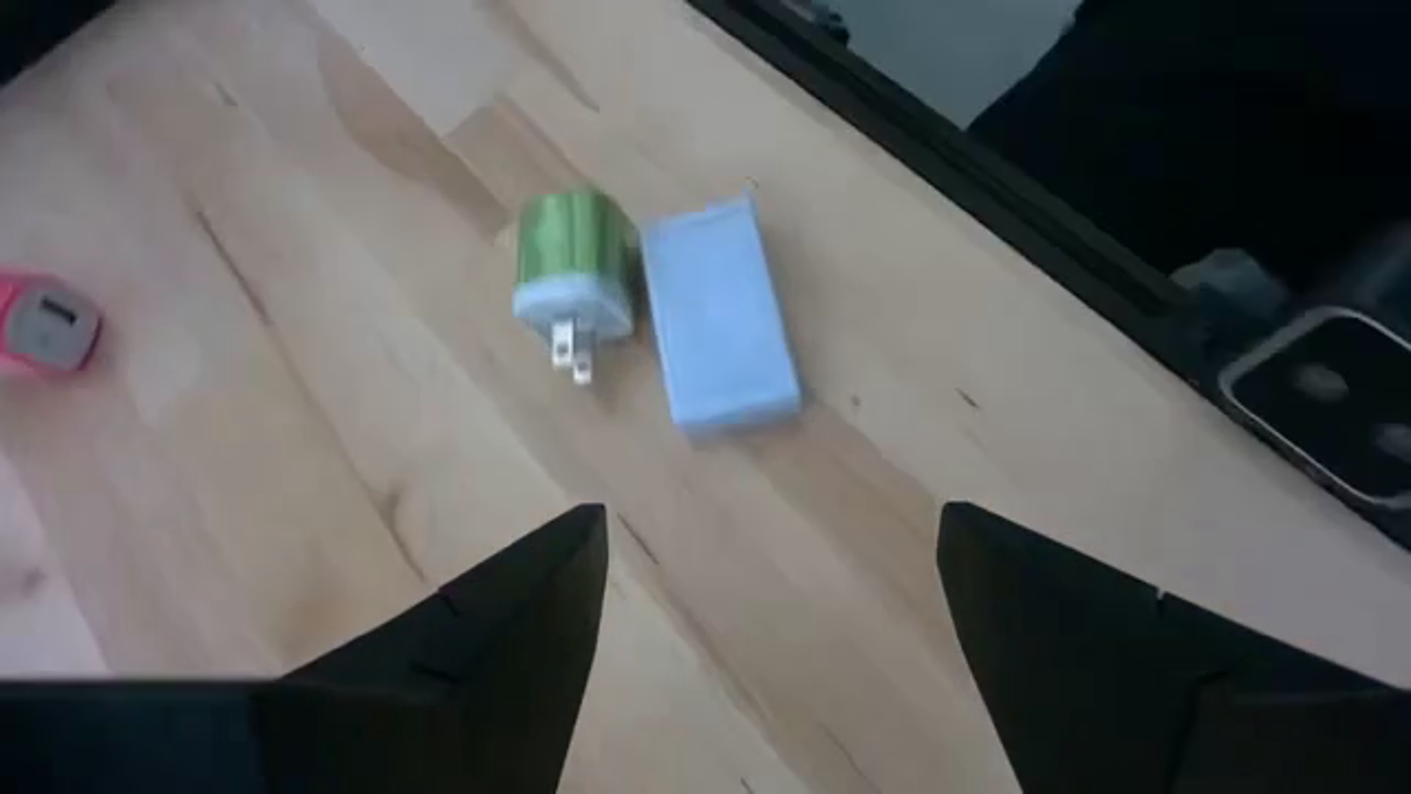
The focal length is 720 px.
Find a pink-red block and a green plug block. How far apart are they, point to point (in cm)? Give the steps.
Pink-red block: pixel (47, 327), depth ≈ 22.0 cm
Green plug block: pixel (572, 261), depth ≈ 18.0 cm
Gap in the image plane ≈ 17.3 cm
Depth gap = 22.0 - 18.0 = 4.0 cm
Distance = √(gap in the image plane² + depth gap²) = √(17.3² + 4.0²) = 17.8 cm
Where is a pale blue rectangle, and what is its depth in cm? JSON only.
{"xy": [722, 314], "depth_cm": 18.4}
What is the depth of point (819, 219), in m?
0.21
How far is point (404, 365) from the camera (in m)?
0.21
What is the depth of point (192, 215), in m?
0.25
